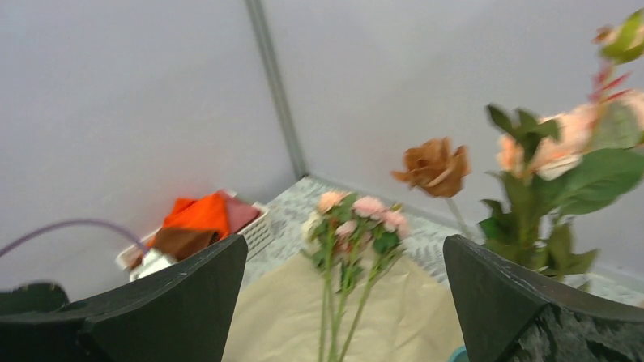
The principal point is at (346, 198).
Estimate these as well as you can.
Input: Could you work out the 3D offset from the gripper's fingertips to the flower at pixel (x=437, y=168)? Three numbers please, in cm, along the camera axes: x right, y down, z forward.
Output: [6.0, -3.8, 7.8]
